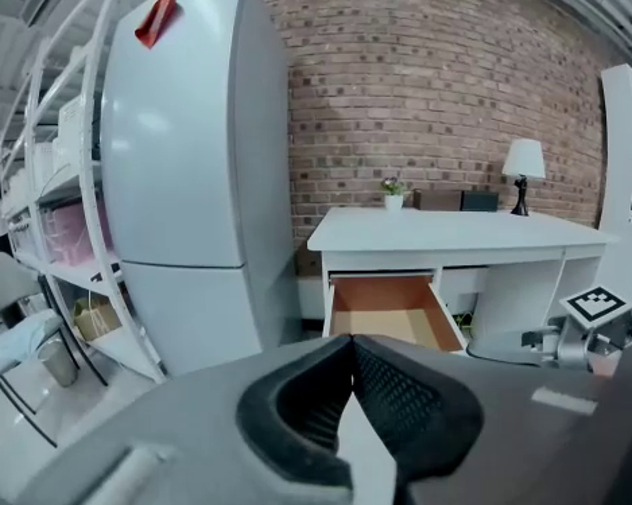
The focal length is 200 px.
Q: Please tell me the depth of the drawer near 384,313 as seen from the camera.
A: Approx. 59.3 centimeters.
Q: What's farther from the viewpoint: the desk near 458,224 or the surface at 452,104?
A: The surface at 452,104.
Q: Estimate the camera's range to the surface at 386,345.
A: Approx. 8.9 centimeters.
Q: What's the spatial distance between the desk near 458,224 and the surface at 351,191?
A: Approx. 54.5 centimeters.
Q: Please give distance of the drawer near 384,313 from the surface at 408,404.
A: Approx. 57.2 centimeters.
Q: please estimate depth for the surface at 403,408
A: Approx. 6.7 centimeters.
Q: Depth check: is the surface at 228,255 in front of the surface at 351,191 from the camera's point of view? (yes/no)
A: Yes.
